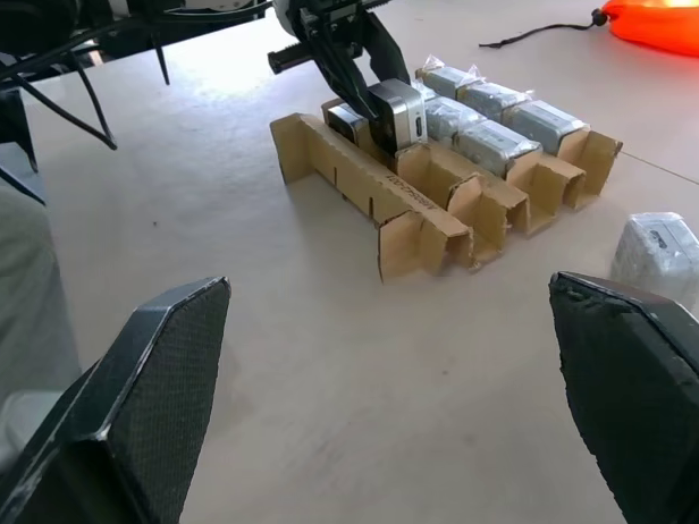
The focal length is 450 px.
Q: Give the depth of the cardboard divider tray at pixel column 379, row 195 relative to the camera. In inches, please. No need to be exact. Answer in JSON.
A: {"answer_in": 11}
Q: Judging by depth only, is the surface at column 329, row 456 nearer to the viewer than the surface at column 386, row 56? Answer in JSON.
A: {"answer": true}
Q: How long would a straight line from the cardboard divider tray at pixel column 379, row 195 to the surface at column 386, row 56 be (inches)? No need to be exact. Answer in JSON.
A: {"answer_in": 4}
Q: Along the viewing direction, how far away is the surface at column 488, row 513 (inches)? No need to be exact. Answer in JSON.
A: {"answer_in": 6}
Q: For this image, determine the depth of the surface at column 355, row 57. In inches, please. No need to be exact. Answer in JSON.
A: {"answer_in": 12}
